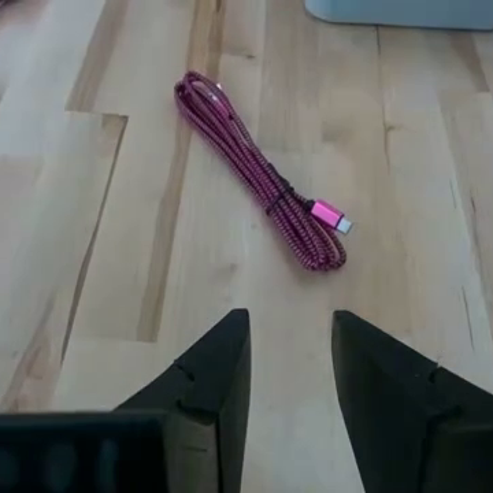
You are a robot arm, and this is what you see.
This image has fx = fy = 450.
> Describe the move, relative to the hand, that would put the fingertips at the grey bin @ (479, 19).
0.179 m to the right, 0.113 m up, 0.320 m forward
